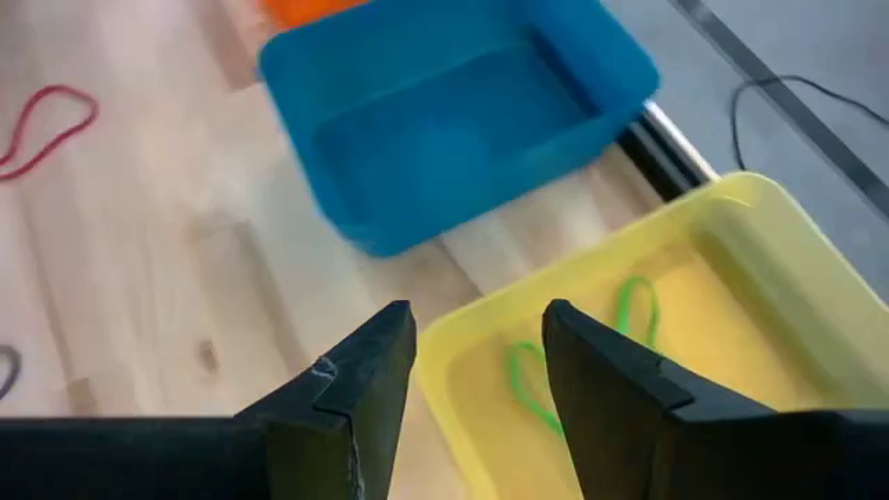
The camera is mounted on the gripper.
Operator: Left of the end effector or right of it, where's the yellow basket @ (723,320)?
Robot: Right
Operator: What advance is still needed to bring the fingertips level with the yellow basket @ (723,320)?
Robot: 11.9 cm
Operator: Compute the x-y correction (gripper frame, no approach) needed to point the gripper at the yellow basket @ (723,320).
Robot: Right: 14.2 cm and down: 6.8 cm
